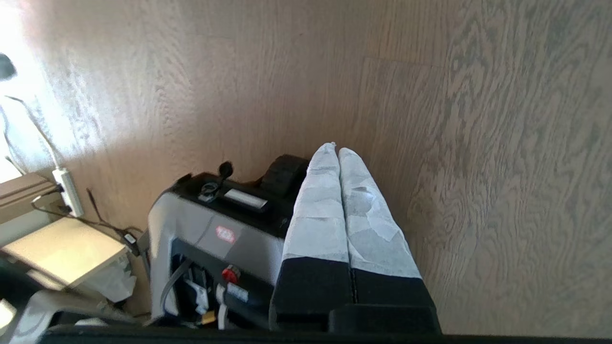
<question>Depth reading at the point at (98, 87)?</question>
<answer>It's about 877 mm away.</answer>
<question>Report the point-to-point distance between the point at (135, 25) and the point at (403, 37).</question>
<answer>Close to 612 mm.</answer>
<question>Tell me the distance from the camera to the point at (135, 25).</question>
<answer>Around 706 mm.</answer>
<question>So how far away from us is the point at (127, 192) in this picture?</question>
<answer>It's 1050 mm away.</answer>
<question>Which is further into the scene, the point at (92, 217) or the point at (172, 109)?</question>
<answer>The point at (92, 217) lies farther out.</answer>
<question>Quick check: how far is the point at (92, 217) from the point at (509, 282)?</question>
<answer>Roughly 1449 mm in a straight line.</answer>
